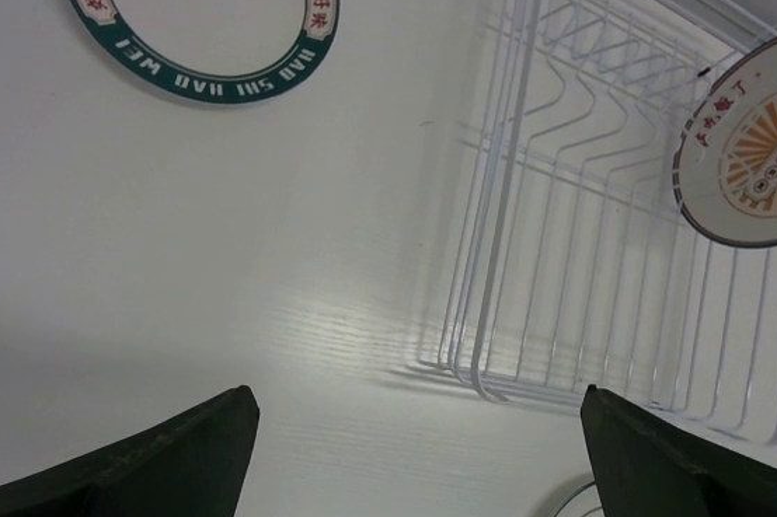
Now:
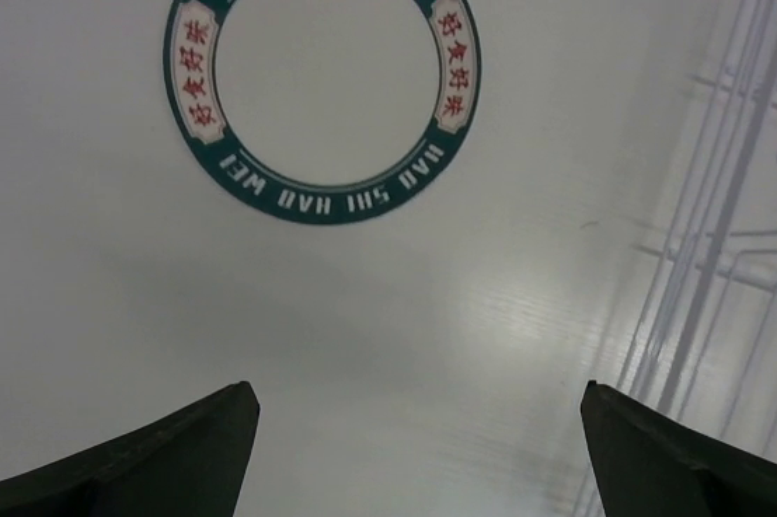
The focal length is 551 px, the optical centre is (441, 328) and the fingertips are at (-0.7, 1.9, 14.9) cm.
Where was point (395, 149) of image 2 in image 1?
[274, 51]
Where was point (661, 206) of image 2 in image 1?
[474, 112]
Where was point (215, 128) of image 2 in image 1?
[107, 13]
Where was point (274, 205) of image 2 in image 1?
[171, 84]
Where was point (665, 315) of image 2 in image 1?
[485, 198]
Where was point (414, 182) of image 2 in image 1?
[293, 76]
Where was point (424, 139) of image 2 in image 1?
[297, 45]
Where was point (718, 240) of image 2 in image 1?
[515, 138]
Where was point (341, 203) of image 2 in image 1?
[232, 89]
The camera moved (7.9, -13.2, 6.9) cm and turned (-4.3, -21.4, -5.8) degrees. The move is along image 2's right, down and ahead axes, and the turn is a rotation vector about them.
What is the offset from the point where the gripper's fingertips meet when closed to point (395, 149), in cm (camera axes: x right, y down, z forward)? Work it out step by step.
In image 1: (274, 51)
Lens distortion: small
With the camera's turn undone = (274, 51) rotated by (4.3, 21.4, 5.8) degrees = (513, 2)
Shift in y = 2 − 149 = -147 px
Pixels from centre = 2 − 328 = -326 px
Depth = (focal length × move down − pixels from centre × move ahead) ÷ shift = (551 × (-13.2) − (-326) × 6.9) ÷ (-147) = (-7273.2 − (-2249.4)) ÷ (-147) = -5023.8 ÷ (-147) = 34.2 cm
Right of the camera = (x − centre x) × depth ÷ focal length = (395 − 441) × 34.2 ÷ 551 = -2.9 cm
Down from the camera = (y − centre y) × depth ÷ focal length = (149 − 328) × 34.2 ÷ 551 = -11.1 cm
Offset = (right, down, depth) − fingertips = (-2.9, -11.1, 34.2) − (-0.7, 1.9, 14.9) = (-2.2, -13.0, 19.3) cm
Between the fingers? no
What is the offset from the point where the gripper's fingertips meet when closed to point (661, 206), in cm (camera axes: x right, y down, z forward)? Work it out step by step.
In image 1: (474, 112)
Lens distortion: small
With the camera's turn undone = (474, 112) rotated by (4.3, 21.4, 5.8) degrees = (730, 52)
Shift in y = 52 − 206 = -154 px
Pixels from centre = 52 − 328 = -276 px
Depth = (focal length × move down − pixels from centre × move ahead) ÷ shift = (551 × (-13.2) − (-276) × 6.9) ÷ (-154) = (-7273.2 − (-1904.4)) ÷ (-154) = -5368.8 ÷ (-154) = 34.9 cm
Right of the camera = (x − centre x) × depth ÷ focal length = (661 − 441) × 34.9 ÷ 551 = 13.9 cm
Down from the camera = (y − centre y) × depth ÷ focal length = (206 − 328) × 34.9 ÷ 551 = -7.7 cm
Offset = (right, down, depth) − fingertips = (13.9, -7.7, 34.9) − (-0.7, 1.9, 14.9) = (14.6, -9.6, 20.0) cm
Between the fingers? no
